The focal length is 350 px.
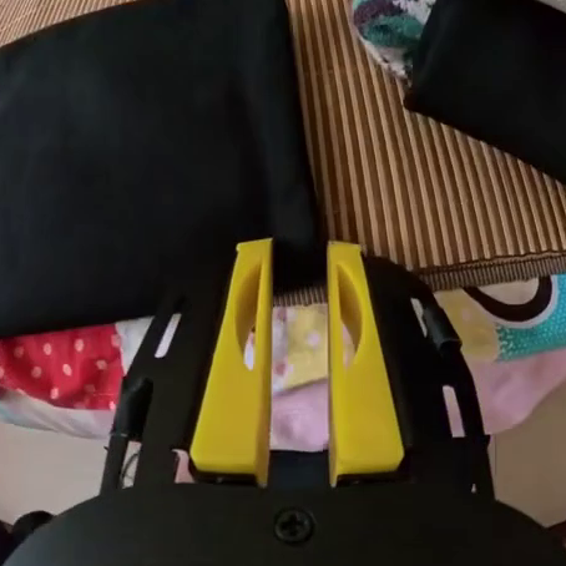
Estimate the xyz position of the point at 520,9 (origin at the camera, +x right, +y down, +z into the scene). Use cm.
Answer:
(8.5, -9.6, 8.2)

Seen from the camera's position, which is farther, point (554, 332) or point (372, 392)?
point (554, 332)

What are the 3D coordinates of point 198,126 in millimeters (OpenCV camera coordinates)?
(-48, -87, 180)

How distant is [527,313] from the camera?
17.6cm

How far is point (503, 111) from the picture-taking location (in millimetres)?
112

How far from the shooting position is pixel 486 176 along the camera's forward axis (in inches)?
7.45

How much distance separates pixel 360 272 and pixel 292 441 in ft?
0.47

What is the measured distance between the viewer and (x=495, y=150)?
0.626 ft

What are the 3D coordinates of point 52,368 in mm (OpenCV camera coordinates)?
(-161, 62, 212)

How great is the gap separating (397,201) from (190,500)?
18.4 cm

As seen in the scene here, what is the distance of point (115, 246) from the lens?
0.18 m

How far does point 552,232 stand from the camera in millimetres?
179

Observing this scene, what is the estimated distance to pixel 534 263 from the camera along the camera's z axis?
18.1 cm

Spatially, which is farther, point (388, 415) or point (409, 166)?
point (409, 166)

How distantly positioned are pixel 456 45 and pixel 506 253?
0.13m

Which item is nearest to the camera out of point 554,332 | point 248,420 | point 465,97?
point 248,420

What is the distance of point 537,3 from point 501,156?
0.12 metres

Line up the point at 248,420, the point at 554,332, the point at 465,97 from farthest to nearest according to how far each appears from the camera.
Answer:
the point at 554,332
the point at 465,97
the point at 248,420

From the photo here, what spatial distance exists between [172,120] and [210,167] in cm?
3.9

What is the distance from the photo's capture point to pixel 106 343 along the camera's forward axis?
203 mm

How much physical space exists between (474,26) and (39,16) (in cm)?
40.3

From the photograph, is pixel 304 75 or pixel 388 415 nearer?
pixel 388 415

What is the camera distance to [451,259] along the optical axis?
186mm
